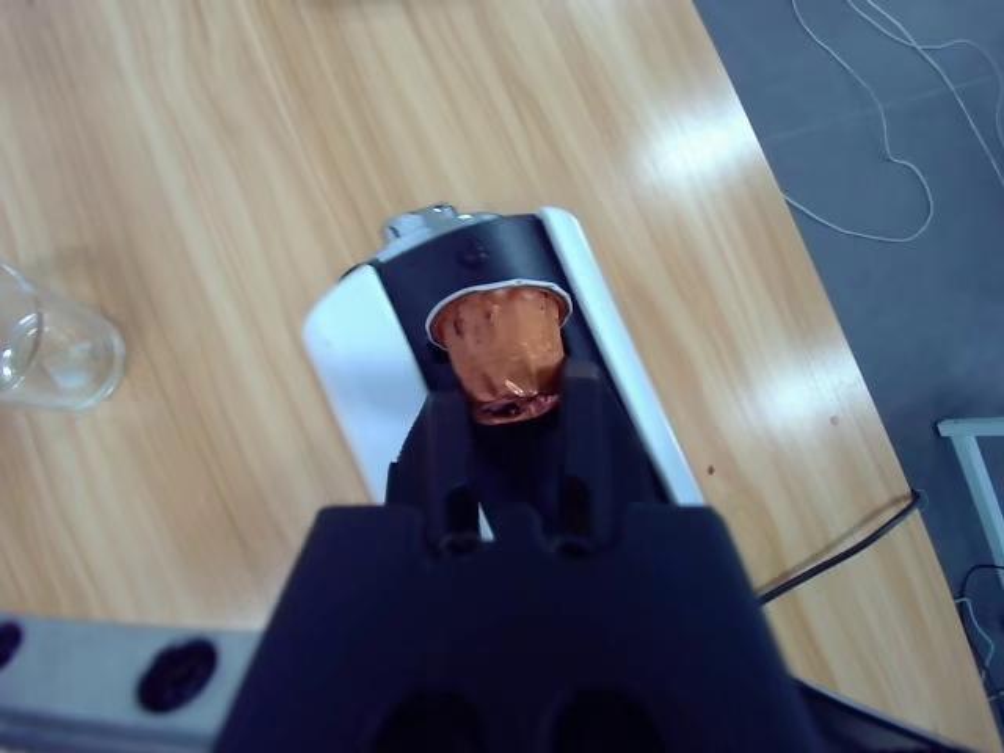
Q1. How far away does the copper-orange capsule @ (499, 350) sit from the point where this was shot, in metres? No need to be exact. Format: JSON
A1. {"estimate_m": 0.11}

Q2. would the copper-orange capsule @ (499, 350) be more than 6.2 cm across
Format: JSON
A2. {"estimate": false}

